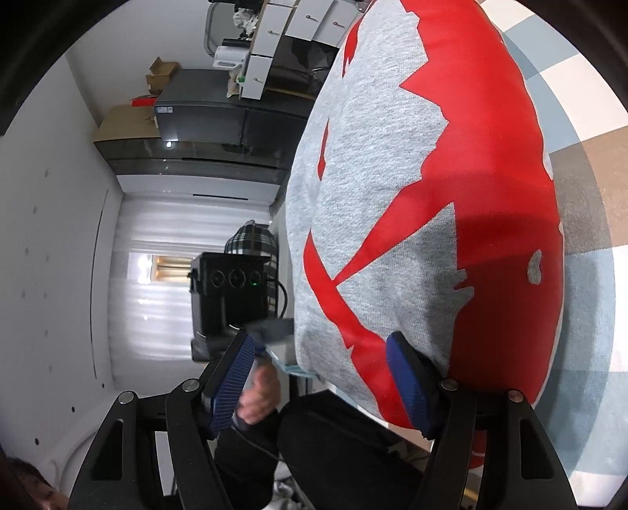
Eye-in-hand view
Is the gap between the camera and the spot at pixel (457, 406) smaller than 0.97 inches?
No
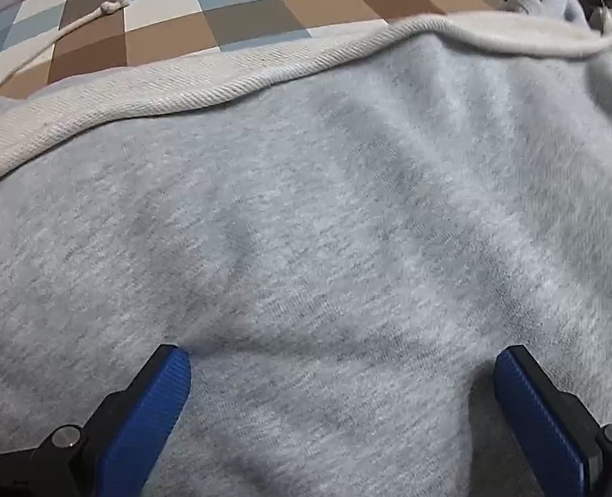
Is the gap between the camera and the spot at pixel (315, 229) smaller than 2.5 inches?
No
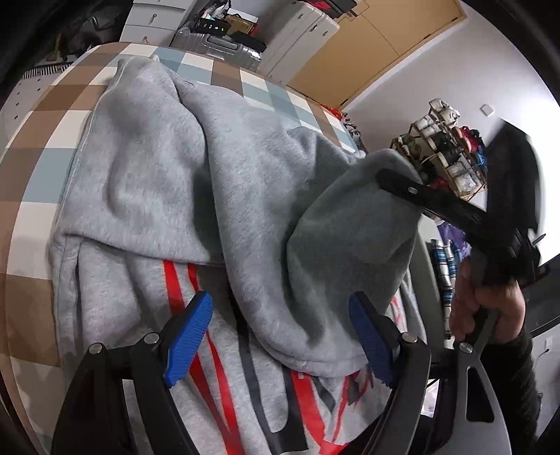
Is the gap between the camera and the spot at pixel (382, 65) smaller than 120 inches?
Yes
